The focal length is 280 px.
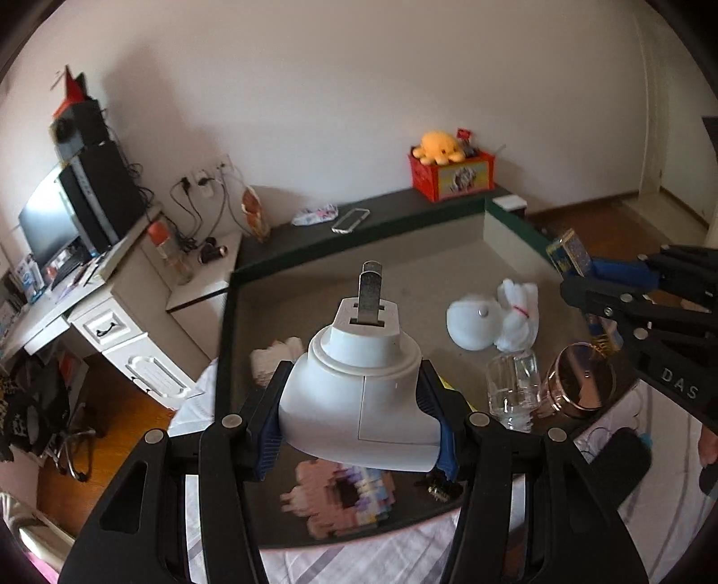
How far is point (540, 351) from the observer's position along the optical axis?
0.568 ft

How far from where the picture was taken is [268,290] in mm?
261

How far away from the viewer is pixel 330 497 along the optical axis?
4.80 inches

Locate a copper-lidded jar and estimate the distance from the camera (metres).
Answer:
(579, 382), 0.106 metres

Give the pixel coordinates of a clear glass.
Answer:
[511,386]

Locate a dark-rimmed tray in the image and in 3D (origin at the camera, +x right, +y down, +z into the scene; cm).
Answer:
(224, 359), at (-9.2, 4.6, 18.1)

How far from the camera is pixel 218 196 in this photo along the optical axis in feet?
3.261

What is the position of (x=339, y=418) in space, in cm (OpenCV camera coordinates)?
(-0.4, 3.8, 8.0)

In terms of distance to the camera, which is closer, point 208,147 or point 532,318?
point 532,318

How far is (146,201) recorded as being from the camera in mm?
877

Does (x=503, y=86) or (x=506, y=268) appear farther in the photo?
(x=503, y=86)

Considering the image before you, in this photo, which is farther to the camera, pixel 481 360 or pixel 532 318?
pixel 481 360

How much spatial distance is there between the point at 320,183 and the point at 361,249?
93.2cm

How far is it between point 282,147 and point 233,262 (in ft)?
1.592

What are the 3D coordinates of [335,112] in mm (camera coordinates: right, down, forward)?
(-64, -709, 905)

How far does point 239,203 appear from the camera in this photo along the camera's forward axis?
1042 millimetres

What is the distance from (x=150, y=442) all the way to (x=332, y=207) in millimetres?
1133

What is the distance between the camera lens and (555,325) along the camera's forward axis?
0.602 feet

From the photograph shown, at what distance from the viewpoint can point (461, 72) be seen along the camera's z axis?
0.850 metres

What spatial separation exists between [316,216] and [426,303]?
3.041 feet

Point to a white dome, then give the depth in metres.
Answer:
(471, 323), 0.167 metres
